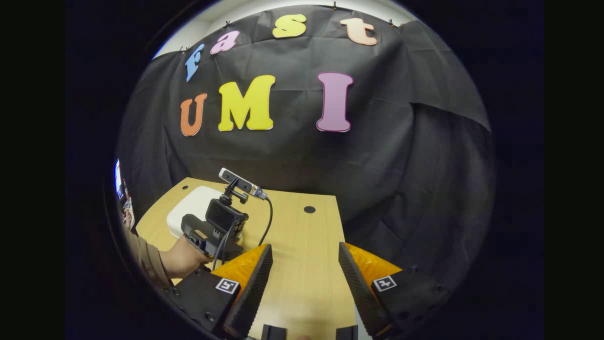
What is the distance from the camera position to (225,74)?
0.66 meters

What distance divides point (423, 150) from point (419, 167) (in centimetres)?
10.3

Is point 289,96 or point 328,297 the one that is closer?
point 328,297

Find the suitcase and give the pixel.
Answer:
[178,214]

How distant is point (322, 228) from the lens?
647mm

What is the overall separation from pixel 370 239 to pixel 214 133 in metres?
1.30

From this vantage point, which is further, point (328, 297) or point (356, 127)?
point (356, 127)

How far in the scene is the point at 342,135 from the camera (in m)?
0.74

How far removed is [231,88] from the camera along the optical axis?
2.281 ft

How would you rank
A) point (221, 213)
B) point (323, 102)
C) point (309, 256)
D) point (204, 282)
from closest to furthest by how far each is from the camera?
point (204, 282) < point (221, 213) < point (309, 256) < point (323, 102)

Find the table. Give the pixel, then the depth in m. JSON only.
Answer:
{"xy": [304, 287], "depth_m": 0.370}

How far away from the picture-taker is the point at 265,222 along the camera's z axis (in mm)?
662

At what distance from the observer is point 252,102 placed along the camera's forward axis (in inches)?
28.24

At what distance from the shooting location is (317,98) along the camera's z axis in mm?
680

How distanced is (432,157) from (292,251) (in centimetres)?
77.6

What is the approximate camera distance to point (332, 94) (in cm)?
66.5

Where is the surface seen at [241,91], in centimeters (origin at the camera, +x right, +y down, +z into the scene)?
(-29.6, -45.7, 69.7)

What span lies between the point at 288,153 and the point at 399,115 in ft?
1.97

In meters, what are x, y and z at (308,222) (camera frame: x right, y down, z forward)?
(0.028, 0.258, 0.677)
